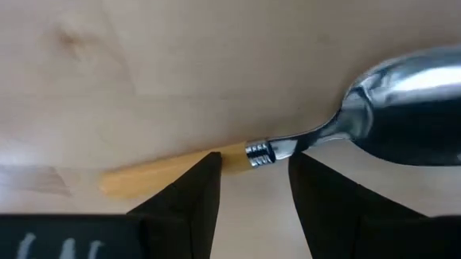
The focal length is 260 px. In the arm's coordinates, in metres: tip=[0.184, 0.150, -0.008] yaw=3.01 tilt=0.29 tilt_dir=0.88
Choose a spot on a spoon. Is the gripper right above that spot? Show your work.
Spoon: pixel (419, 107)
Where the gripper would land: (253, 161)
Error right in the picture ≈ 0.053 m
Error up in the picture ≈ 0.032 m
Picture right, in the arm's axes = (cos(yaw), sin(yaw)) = (cos(3.01), sin(3.01)) = (-0.991, 0.131)
Picture up, in the arm's axes = (-sin(yaw), cos(yaw)) = (-0.131, -0.991)
Move = error right · picture right + error up · picture up = 0.053 · (-0.991, 0.131) + 0.032 · (-0.131, -0.991) = (-0.057, -0.025) m
Target = tip + move = (0.184, 0.150) + (-0.057, -0.025) = (0.127, 0.125) m
Distance to move = √((-0.057)² + (-0.025)²) = 0.062 m
Lined up (within 0.02 m)? 0.062 ≥ 0.02, so no
